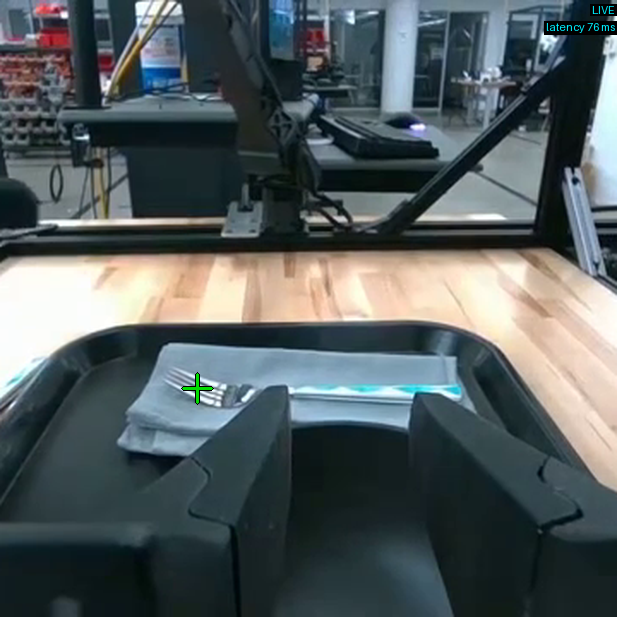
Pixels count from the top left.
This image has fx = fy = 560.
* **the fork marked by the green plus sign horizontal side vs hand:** left
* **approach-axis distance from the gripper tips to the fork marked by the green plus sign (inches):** 10.5
